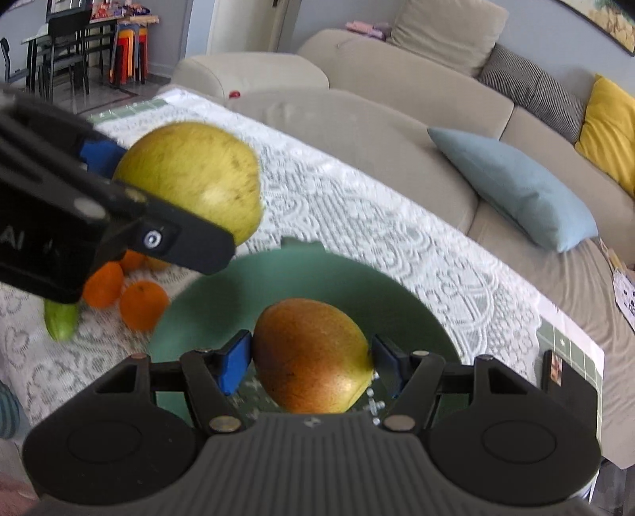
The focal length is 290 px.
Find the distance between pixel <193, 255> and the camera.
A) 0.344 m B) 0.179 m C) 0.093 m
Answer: C
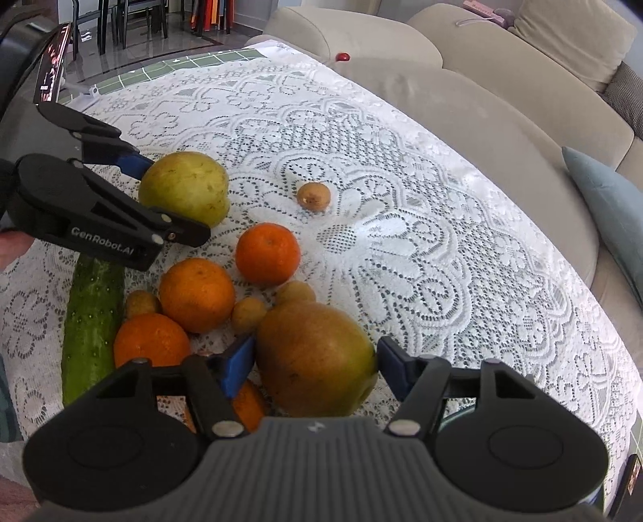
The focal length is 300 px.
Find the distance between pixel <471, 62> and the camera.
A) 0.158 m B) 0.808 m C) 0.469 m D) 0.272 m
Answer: B
